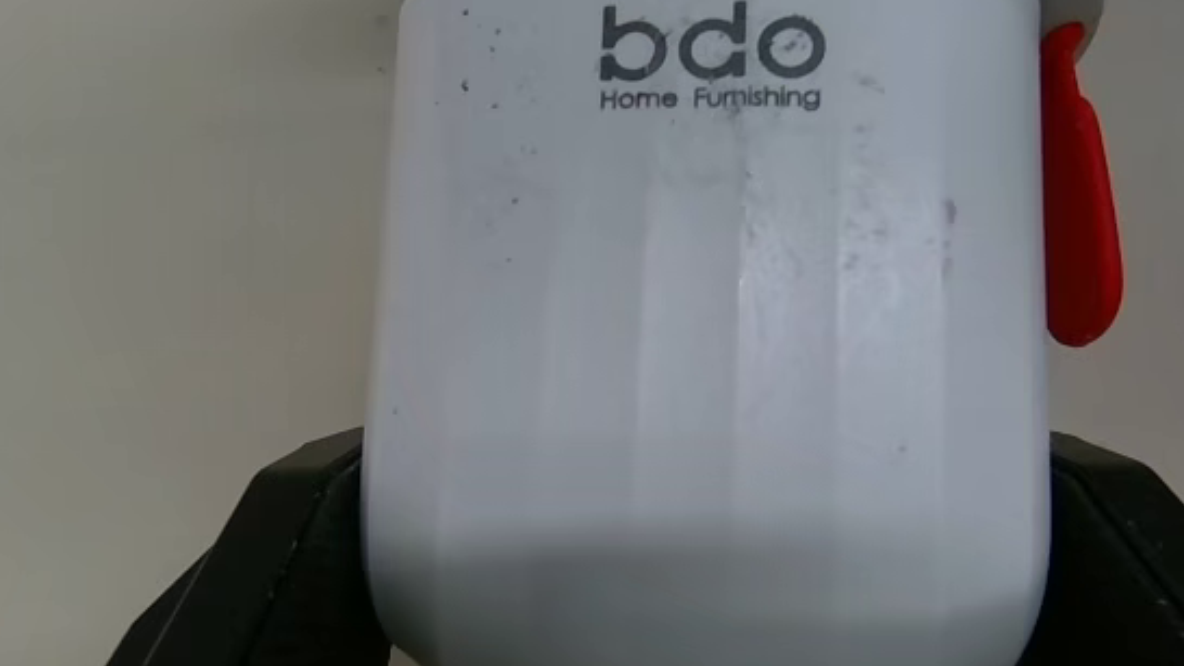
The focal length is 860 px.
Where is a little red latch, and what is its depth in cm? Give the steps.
Location: (1080, 218)
Opposite edges: (1076, 24), (1087, 343)
Size in pixels = sqrt((1087 - 1076)^2 + (343 - 24)^2) = 319 px
Physical size ≈ 3.1 cm
Distance = focal length * physical size / size in pixels = 860 * 3.1 / 319 = 8.4 cm
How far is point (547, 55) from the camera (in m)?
0.074
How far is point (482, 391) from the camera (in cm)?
6.9
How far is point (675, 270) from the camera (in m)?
0.069
